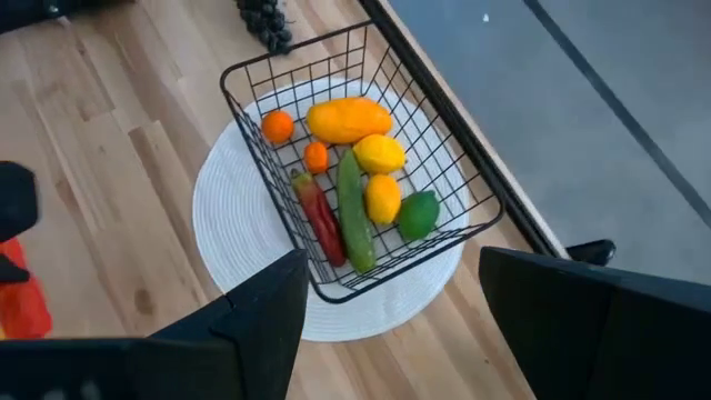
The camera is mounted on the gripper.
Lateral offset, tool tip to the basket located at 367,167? left by 5 mm
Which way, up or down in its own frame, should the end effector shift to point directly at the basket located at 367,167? down
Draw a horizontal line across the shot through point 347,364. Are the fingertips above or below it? above
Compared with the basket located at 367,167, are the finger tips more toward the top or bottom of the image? bottom
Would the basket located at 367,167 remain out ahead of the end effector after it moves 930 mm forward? no
